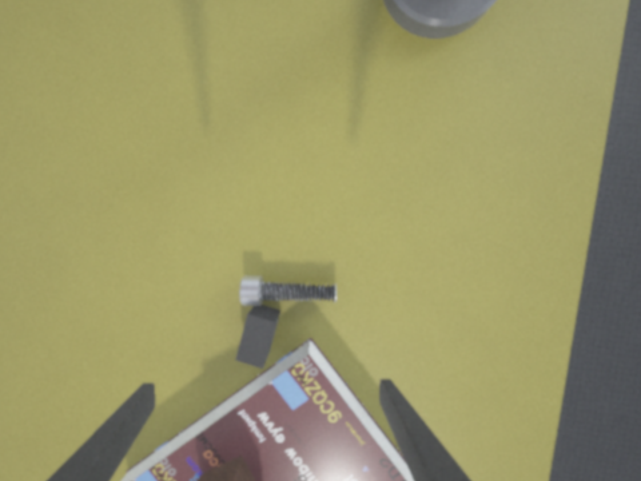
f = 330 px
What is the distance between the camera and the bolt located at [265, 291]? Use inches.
Close to 10.4 in.
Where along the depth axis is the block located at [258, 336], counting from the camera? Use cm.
Somewhere near 25.4 cm.
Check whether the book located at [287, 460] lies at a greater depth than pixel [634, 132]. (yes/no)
No.
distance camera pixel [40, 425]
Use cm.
It's about 29.6 cm away.
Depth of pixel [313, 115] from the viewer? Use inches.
Approximately 10.7 in.
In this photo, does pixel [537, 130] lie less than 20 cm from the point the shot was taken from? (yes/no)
No.
